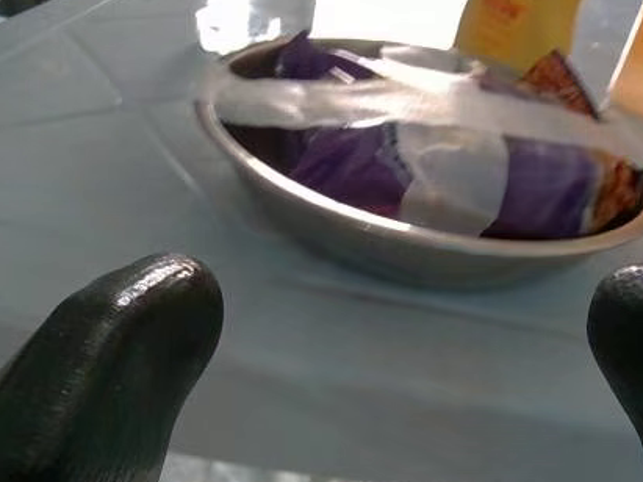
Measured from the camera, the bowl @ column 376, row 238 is 7 inches away.
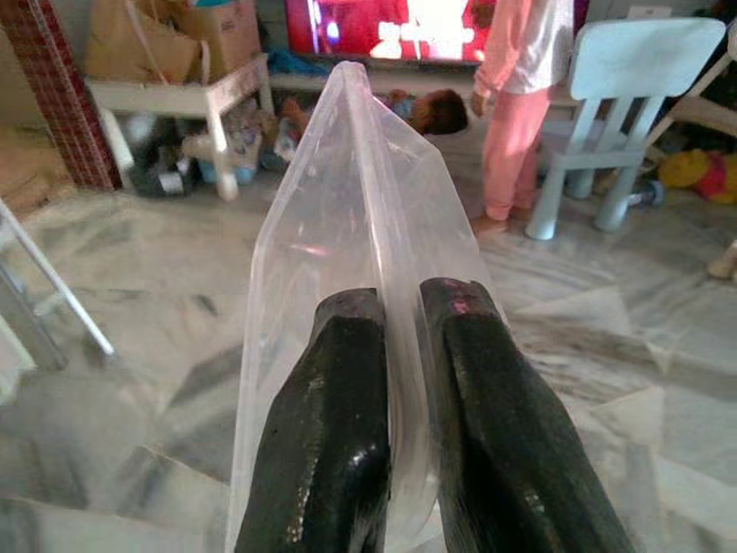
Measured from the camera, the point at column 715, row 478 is 34 inches away.
